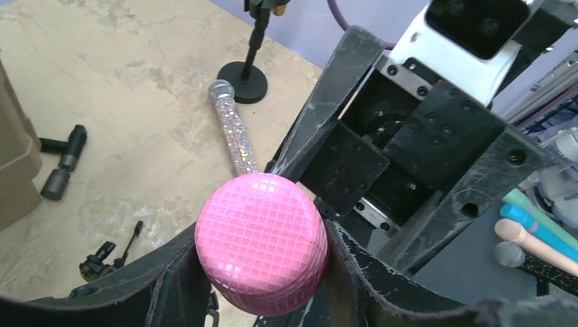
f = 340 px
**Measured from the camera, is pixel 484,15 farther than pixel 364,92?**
No.

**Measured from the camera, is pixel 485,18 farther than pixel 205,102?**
No.

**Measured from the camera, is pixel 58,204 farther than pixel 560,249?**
No.

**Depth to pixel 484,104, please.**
17.6 centimetres from the camera.

